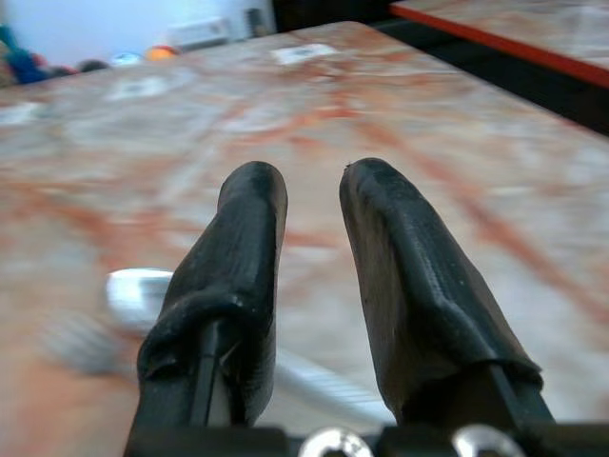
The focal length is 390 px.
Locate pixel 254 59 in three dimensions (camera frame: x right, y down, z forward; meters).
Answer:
(-0.102, -0.334, 0.781)

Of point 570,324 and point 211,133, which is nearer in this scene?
point 570,324

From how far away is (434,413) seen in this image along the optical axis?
3.02 inches

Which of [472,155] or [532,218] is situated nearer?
[532,218]

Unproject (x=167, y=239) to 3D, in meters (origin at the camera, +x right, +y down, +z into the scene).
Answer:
(-0.110, 0.012, 0.310)

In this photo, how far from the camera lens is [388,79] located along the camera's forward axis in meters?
0.54

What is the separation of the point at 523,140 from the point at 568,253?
16.0 cm

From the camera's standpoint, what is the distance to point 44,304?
0.27 metres

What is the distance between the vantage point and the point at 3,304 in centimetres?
27.2

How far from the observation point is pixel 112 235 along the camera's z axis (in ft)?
1.07

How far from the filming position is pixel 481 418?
6.7 cm

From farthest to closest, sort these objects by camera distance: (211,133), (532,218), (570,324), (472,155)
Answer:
1. (211,133)
2. (472,155)
3. (532,218)
4. (570,324)

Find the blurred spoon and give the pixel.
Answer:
(134,291)

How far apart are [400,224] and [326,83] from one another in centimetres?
54.1

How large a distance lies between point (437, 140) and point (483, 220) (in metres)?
0.13

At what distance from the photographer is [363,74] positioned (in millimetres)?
579

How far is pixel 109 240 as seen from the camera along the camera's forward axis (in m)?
0.32

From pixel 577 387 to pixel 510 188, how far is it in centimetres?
17.2
